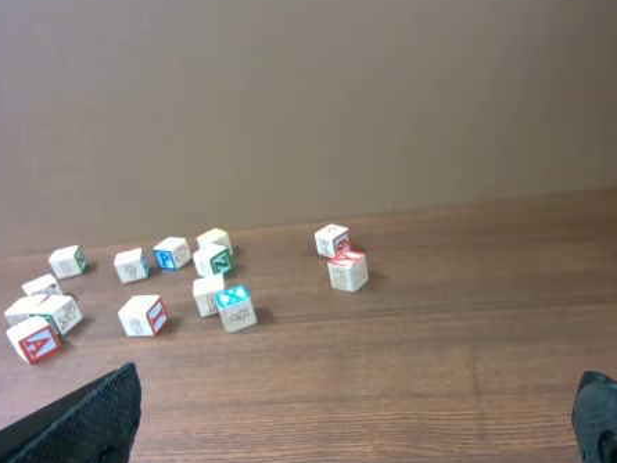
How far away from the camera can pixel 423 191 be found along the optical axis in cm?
60.8

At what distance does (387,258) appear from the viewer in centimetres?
51.2

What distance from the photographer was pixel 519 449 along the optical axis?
0.27 metres

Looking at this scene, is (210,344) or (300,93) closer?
(210,344)

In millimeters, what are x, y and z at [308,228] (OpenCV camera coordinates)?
(2, -5, 630)

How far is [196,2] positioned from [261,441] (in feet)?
1.56

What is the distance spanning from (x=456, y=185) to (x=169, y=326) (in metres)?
0.40

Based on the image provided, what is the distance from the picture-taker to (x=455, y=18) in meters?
0.51

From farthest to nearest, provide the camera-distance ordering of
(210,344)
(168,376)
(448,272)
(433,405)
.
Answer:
(448,272) → (210,344) → (168,376) → (433,405)

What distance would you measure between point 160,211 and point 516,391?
0.53 metres

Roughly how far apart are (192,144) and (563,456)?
0.54 m

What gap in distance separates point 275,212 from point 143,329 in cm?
25.4

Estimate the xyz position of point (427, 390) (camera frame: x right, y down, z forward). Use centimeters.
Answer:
(8.9, 11.8, 32.7)

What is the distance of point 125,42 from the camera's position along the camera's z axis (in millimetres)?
568

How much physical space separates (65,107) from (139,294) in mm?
272

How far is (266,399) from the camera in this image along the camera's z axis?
0.35m

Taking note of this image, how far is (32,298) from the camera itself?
0.53 metres

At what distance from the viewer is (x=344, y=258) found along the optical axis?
468 millimetres

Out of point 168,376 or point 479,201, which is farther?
point 479,201

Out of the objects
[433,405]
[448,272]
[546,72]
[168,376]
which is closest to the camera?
[433,405]

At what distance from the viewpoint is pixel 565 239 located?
1.553 ft

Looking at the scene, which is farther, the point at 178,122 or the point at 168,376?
the point at 178,122

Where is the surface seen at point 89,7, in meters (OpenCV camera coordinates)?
(-0.256, -0.264, 0.555)
